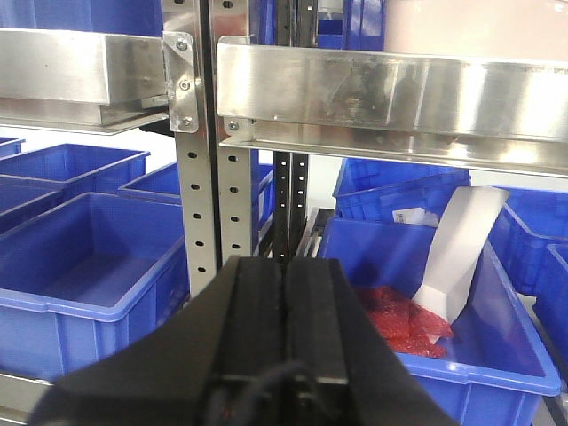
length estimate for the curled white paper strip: 27.7cm.
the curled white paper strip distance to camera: 88.8cm.
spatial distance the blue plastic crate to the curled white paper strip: 35.0cm.
